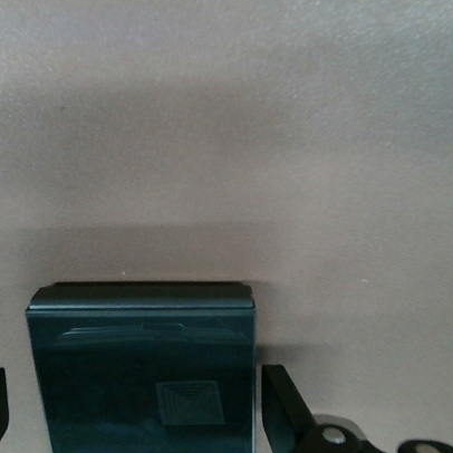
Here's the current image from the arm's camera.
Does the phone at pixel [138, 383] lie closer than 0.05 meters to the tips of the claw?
Yep.
